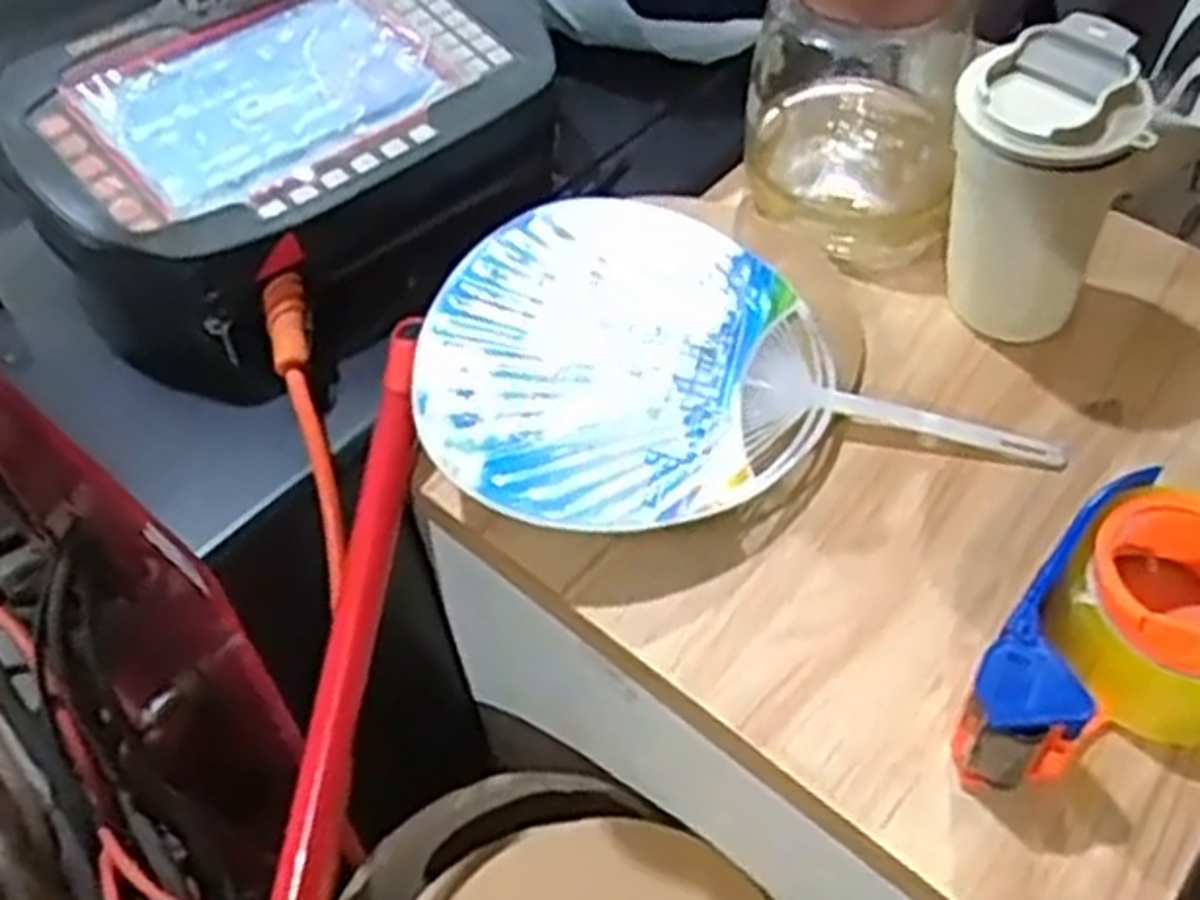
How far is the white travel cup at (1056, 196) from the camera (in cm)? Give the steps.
Endpoints: (1061, 19), (1044, 340)
Physical span ≈ 16.2 cm
Span in the image = √((1061 - 1044)² + (340 - 19)²) = 321 px
Focal length ≈ 1230 px
Distance from the camera = focal length × physical span / span in the image = 1230 × 16.2 / 321 = 62.1 cm
